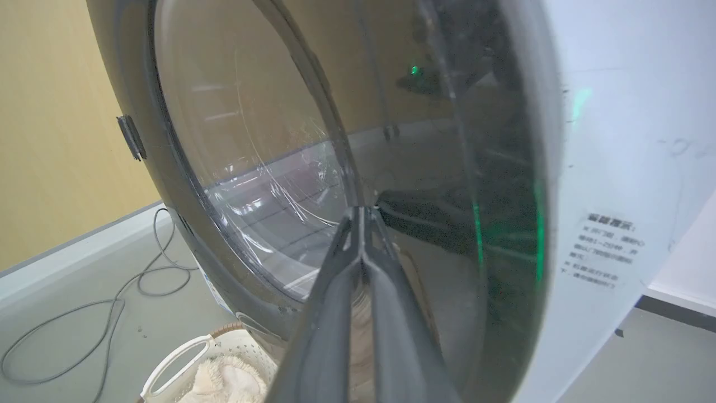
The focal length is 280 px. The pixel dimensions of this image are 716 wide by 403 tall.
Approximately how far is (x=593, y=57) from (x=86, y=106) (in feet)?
3.707

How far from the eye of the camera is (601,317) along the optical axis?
0.552ft

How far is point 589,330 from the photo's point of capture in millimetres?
177

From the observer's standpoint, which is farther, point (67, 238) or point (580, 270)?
point (67, 238)

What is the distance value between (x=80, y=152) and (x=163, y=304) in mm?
532

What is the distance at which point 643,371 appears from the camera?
1.672ft

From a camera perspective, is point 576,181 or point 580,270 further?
point 580,270

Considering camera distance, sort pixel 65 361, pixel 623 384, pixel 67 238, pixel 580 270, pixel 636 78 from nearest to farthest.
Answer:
pixel 636 78, pixel 580 270, pixel 623 384, pixel 65 361, pixel 67 238

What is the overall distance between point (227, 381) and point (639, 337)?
84.0cm

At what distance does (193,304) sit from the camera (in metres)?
0.698

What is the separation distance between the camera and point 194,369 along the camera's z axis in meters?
0.429

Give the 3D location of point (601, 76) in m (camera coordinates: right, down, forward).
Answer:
(0.107, -0.054, 0.115)

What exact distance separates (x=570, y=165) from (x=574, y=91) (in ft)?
0.123

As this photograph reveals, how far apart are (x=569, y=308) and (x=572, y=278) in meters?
0.027

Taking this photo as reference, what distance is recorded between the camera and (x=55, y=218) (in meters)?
0.769

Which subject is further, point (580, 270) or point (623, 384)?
point (623, 384)

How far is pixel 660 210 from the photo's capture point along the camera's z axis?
0.126 meters

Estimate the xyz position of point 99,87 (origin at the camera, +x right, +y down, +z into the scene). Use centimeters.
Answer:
(-77.2, -33.6, 77.6)

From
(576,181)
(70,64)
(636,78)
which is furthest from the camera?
(70,64)

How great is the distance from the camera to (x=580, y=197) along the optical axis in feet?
0.468

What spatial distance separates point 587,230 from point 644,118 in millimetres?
63

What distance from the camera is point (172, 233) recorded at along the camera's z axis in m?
0.958

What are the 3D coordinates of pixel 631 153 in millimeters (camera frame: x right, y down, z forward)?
(128, -22, 122)
